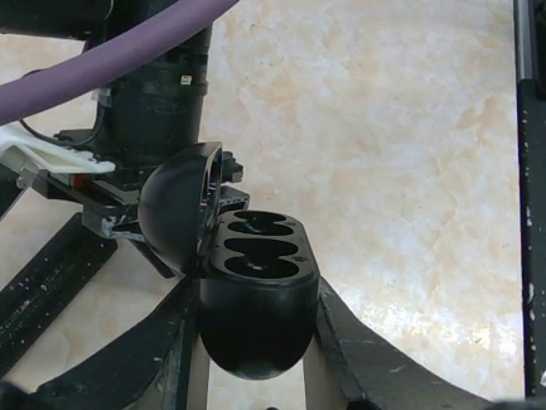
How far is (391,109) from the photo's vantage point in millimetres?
481

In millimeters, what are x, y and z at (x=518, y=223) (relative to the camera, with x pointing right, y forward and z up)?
(192, 430, -15)

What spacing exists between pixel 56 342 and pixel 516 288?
0.33 meters

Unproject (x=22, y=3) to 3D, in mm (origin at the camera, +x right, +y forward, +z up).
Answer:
(-102, 218, 82)

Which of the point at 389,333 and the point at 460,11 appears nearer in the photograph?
the point at 389,333

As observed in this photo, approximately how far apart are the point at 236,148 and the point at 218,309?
357mm

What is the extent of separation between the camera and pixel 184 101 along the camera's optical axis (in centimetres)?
27.9

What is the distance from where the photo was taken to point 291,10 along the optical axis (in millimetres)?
535

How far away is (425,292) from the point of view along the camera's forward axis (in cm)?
39.8

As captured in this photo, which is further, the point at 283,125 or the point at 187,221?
the point at 283,125

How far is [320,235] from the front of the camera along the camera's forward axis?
1.366ft

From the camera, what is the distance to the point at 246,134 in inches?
18.06

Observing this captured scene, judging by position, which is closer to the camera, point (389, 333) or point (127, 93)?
point (127, 93)

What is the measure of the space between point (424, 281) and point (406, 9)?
0.29m

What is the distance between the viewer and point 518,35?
535 mm

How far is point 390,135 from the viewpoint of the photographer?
0.47 meters

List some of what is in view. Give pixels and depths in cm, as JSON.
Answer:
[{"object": "black charging case", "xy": [254, 327], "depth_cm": 9.9}]

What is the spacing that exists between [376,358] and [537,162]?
42.7cm
